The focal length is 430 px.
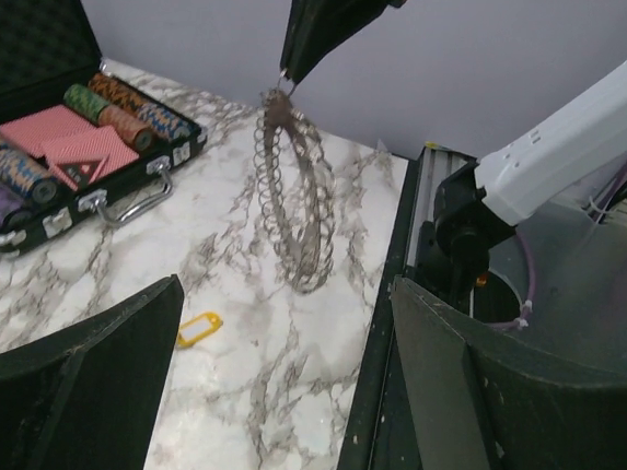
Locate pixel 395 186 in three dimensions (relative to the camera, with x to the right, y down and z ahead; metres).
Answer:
(0.125, -0.075, 0.659)

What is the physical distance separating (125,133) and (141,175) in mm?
73

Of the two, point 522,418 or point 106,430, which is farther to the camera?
point 106,430

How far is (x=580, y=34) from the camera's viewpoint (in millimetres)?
584

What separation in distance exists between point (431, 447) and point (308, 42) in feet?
0.748

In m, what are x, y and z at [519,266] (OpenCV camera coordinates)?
(0.281, 0.043, 0.589)

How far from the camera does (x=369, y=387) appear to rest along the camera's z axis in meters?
0.424

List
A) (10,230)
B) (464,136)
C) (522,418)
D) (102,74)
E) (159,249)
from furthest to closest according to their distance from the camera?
(464,136) → (102,74) → (159,249) → (10,230) → (522,418)

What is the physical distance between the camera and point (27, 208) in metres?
0.433

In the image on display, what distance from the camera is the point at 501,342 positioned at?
91 mm

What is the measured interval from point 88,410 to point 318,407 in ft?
1.114

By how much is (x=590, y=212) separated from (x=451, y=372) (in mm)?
751

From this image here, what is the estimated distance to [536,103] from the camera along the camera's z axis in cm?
66.1

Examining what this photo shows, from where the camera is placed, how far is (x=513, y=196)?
0.404 meters

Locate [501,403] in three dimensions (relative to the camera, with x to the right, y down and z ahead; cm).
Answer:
(3.1, 2.8, 7.0)

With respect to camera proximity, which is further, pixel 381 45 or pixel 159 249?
pixel 381 45

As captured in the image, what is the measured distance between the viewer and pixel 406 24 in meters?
0.630

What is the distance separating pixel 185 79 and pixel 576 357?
2.452 feet

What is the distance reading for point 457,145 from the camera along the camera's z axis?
743 mm

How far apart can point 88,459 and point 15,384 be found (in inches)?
1.24

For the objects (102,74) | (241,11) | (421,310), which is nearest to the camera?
(421,310)

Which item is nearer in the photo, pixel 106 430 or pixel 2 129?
pixel 106 430

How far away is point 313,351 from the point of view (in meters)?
0.437
